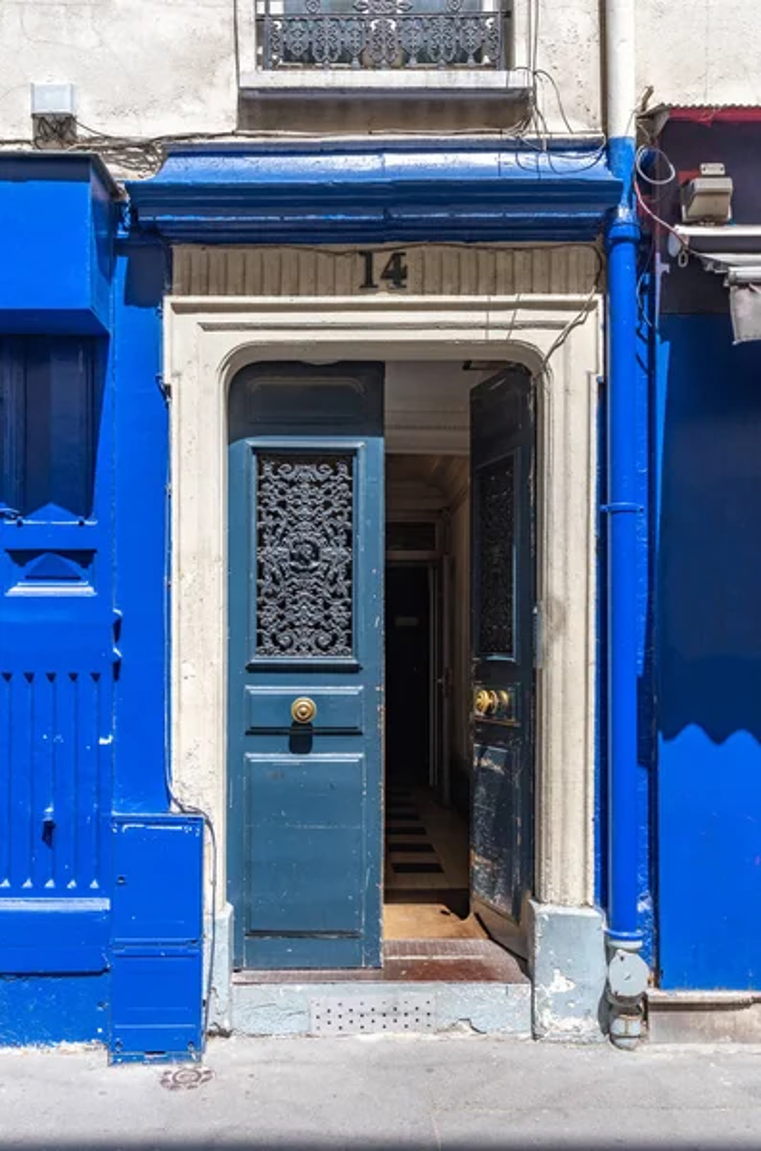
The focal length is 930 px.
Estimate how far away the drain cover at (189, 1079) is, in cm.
410.9
